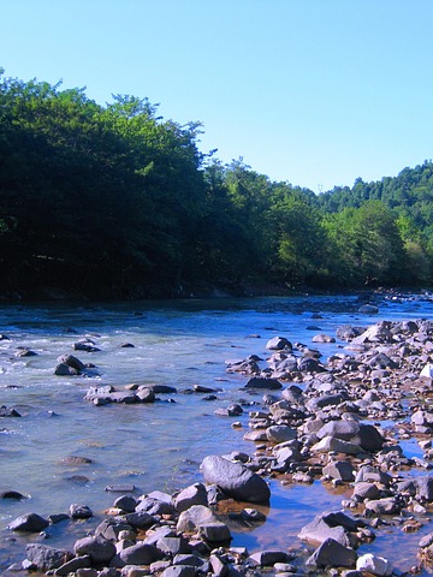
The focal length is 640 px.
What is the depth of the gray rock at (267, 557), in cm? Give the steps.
Opposite edges: (249, 559), (291, 557)
Actual span ≈ 36.1 cm
Span in pixels = √((291 - 249)² + (559 - 557)²) = 42 px
Depth = focal length × actual span / span in pixels = 640 × 36.1 / 42 = 550.1 cm
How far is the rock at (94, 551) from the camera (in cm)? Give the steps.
Opposite edges: (73, 549), (116, 549)
Actual span ≈ 36.3 cm
Span in pixels = 116 - 73 = 43 px
Depth = focal length × actual span / span in pixels = 640 × 36.3 / 43 = 540.3 cm
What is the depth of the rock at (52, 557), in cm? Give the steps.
Opposite edges: (25, 546), (72, 558)
Actual span ≈ 39.6 cm
Span in pixels = √((72 - 25)² + (558 - 546)²) = 49 px
Depth = focal length × actual span / span in pixels = 640 × 39.6 / 49 = 517.2 cm
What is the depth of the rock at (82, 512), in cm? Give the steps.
Opposite edges: (68, 512), (93, 512)
Actual span ≈ 24.9 cm
Span in pixels = 93 - 68 = 25 px
Depth = focal length × actual span / span in pixels = 640 × 24.9 / 25 = 637.4 cm
